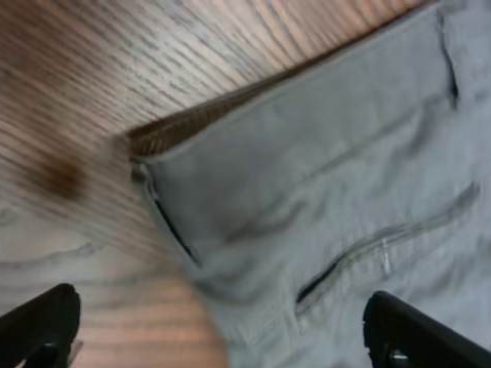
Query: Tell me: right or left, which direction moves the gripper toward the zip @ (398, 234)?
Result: right
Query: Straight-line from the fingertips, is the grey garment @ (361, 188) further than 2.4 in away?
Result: yes
